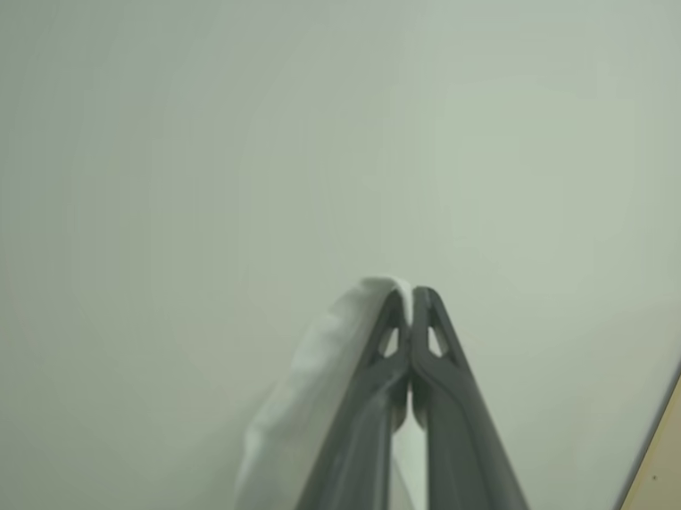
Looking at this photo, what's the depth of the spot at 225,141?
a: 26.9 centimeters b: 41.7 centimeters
a
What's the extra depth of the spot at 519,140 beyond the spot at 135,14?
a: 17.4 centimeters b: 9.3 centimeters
a
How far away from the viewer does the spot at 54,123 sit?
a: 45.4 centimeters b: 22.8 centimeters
b
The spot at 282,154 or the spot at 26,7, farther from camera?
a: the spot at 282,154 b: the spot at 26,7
a
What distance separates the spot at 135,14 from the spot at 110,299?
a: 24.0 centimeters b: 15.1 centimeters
b
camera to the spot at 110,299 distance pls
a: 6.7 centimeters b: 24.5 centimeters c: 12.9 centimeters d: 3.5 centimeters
b
